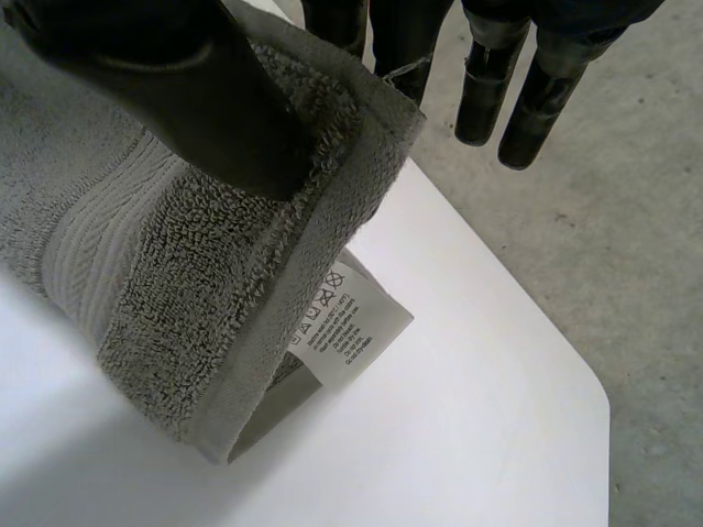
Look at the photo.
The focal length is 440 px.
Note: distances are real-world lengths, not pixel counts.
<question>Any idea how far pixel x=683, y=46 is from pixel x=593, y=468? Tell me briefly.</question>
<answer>Roughly 48.2 cm in a straight line.</answer>
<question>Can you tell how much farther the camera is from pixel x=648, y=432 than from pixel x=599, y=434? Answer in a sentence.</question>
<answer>Pixel x=648, y=432 is 9.1 cm farther back.</answer>
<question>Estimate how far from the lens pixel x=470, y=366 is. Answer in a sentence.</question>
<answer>It's about 43.9 cm away.</answer>
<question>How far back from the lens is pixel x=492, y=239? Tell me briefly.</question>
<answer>Close to 65.4 cm.</answer>
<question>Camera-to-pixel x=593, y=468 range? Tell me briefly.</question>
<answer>About 47.3 cm.</answer>
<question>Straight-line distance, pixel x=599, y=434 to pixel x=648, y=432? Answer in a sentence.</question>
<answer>My estimate is 15.6 cm.</answer>
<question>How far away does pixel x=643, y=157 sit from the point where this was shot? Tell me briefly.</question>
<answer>Depth: 53.3 cm.</answer>
